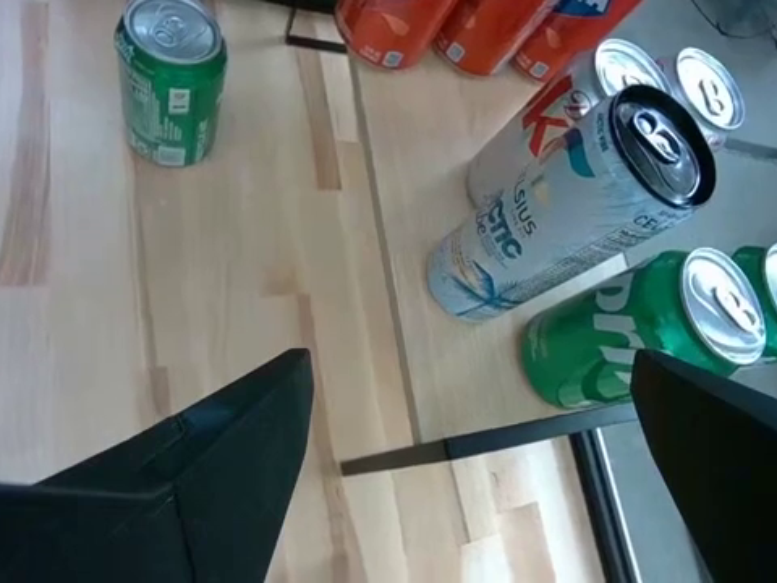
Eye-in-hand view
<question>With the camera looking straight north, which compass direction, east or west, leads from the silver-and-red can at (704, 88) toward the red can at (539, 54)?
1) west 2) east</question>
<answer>1</answer>
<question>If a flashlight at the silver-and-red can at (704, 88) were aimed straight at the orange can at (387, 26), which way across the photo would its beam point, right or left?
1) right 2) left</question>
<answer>2</answer>
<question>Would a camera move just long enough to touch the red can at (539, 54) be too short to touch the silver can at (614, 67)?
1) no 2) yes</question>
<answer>1</answer>
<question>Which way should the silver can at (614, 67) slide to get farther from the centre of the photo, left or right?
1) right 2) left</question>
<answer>1</answer>
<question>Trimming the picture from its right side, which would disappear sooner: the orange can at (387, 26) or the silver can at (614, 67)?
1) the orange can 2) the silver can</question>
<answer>2</answer>
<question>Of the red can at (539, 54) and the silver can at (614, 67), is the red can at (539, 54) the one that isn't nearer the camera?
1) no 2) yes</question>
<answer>2</answer>
